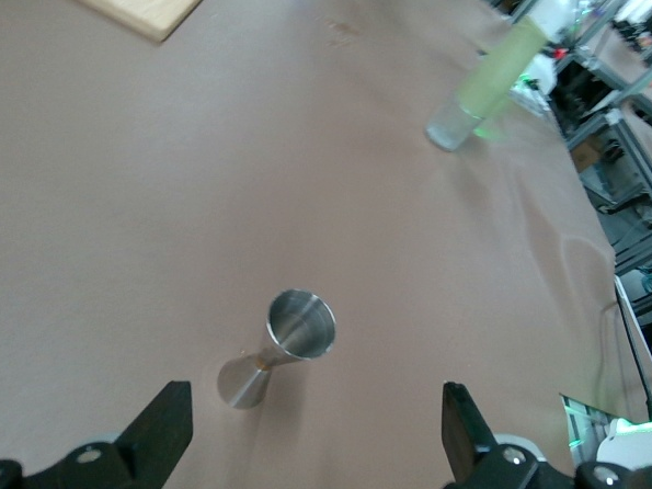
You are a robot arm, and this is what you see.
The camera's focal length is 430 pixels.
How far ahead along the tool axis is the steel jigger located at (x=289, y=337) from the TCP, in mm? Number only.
123
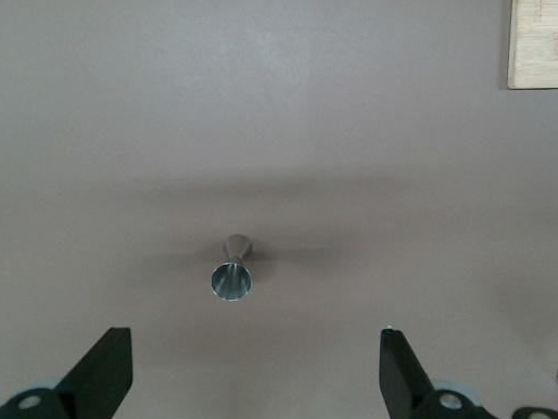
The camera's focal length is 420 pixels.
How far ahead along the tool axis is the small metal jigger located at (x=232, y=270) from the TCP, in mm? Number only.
323
